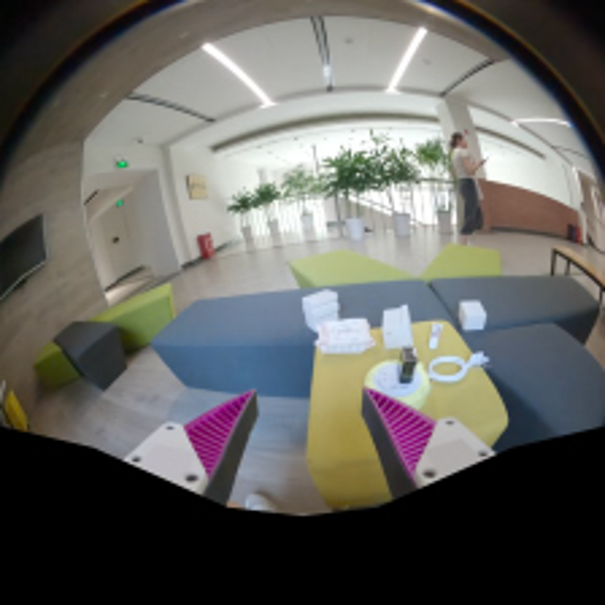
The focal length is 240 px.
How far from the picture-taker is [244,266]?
379.6 centimetres

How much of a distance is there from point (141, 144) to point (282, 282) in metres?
4.53

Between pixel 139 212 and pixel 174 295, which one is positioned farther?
pixel 139 212

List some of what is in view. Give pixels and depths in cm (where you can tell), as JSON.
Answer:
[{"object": "yellow table", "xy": [352, 446], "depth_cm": 35.7}, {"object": "person", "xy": [465, 179]}, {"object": "looping white cable", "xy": [452, 365]}, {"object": "block", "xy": [398, 328], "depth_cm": 54.4}]

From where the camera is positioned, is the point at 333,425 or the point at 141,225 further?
the point at 141,225

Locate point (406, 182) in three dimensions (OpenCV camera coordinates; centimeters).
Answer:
(192.4, -222.5, 368.3)

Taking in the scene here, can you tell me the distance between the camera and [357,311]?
0.87 m

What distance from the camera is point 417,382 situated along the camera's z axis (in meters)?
0.40

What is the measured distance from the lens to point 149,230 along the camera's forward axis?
4.38 m

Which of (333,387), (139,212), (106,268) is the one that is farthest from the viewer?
(106,268)

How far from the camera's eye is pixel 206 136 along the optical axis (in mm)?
4354

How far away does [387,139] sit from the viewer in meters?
3.40

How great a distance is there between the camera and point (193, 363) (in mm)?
979

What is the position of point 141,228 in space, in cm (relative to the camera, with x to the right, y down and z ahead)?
(-381.7, -174.5, 442.1)

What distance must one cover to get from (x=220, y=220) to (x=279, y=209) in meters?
1.65

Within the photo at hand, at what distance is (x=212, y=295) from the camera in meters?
2.74

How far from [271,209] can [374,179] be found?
337.3cm

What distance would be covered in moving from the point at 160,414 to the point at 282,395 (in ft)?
2.24
